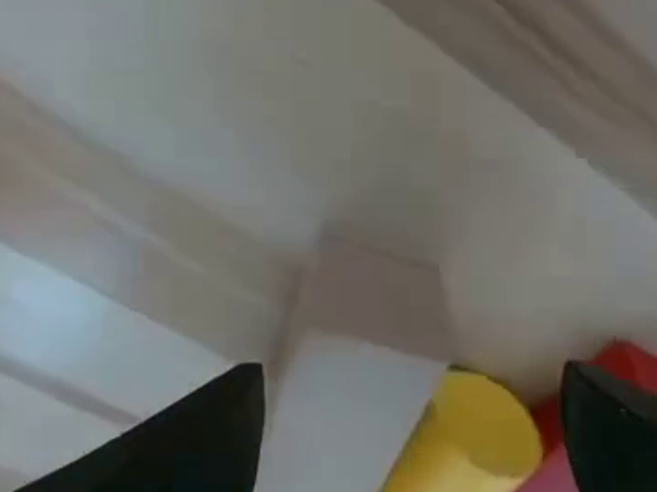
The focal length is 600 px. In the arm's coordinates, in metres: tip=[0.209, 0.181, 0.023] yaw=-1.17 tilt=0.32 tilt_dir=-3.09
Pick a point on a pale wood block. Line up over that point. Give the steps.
Pale wood block: pixel (360, 351)
Spot straight below the gripper: (418, 364)
Error right in the image ≈ -0.011 m
Error up in the image ≈ 0.003 m
Image right, in the arm's axes = (cos(yaw), sin(yaw)) = (cos(-1.17), sin(-1.17)) = (0.390, -0.921)
Image up, in the arm's axes = (-sin(yaw), cos(yaw)) = (0.921, 0.390)
Move = error right * image right + error up * image up = -0.011 * (0.390, -0.921) + 0.003 * (0.921, 0.390) = (-0.002, 0.011) m
Target = tip + move = (0.209, 0.181) + (-0.002, 0.011) = (0.207, 0.192) m
Distance to move = sqrt((-0.002)^2 + 0.011^2) = 0.011 m
Lined up already (within 0.02 m)? 0.011 < 0.02, so yes
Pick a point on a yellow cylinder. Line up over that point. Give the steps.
Yellow cylinder: pixel (434, 478)
Spot straight below the gripper: (418, 364)
Error right in the image ≈ 0.006 m
Error up in the image ≈ -0.036 m
Image right, in the arm's axes = (cos(yaw), sin(yaw)) = (cos(-1.17), sin(-1.17)) = (0.390, -0.921)
Image up, in the arm's axes = (-sin(yaw), cos(yaw)) = (0.921, 0.390)
Move = error right * image right + error up * image up = 0.006 * (0.390, -0.921) + (-0.036) * (0.921, 0.390) = (-0.031, -0.020) m
Target = tip + move = (0.209, 0.181) + (-0.031, -0.020) = (0.178, 0.161) m
Distance to move = sqrt((-0.031)^2 + (-0.020)^2) = 0.037 m
Lined up already (within 0.02 m)? 0.037 >= 0.02, so no
